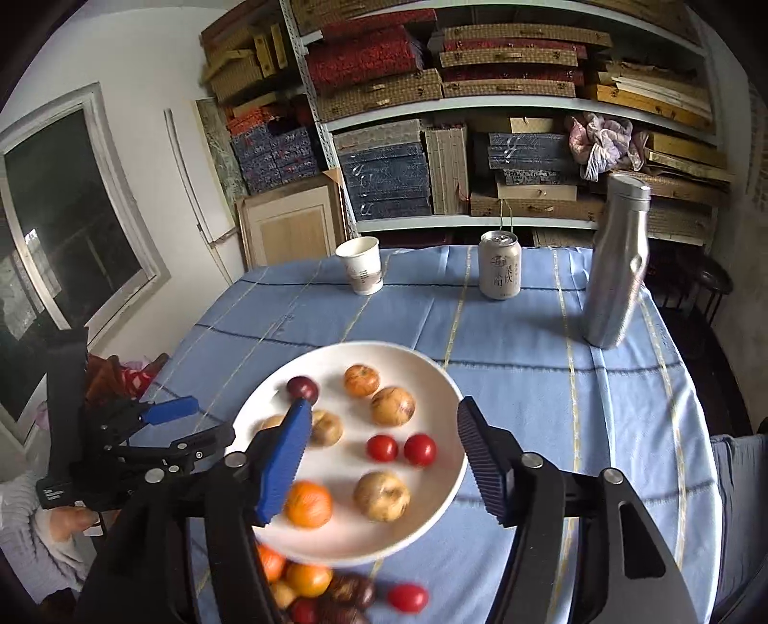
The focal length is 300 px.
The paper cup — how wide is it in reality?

about 6.2 centimetres

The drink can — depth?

about 38.1 centimetres

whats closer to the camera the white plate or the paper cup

the white plate

